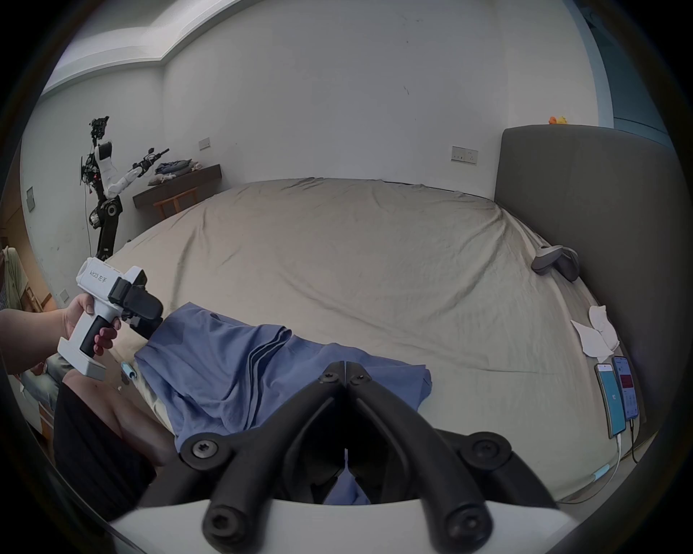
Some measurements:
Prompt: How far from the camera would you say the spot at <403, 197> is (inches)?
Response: approx. 36 inches

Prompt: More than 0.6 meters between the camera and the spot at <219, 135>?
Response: yes

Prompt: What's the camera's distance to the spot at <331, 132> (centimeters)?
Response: approx. 117 centimeters

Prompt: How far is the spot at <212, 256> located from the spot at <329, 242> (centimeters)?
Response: approx. 33 centimeters

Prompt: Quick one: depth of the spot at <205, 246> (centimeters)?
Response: approx. 55 centimeters

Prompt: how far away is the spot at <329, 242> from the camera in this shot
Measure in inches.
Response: approx. 21 inches

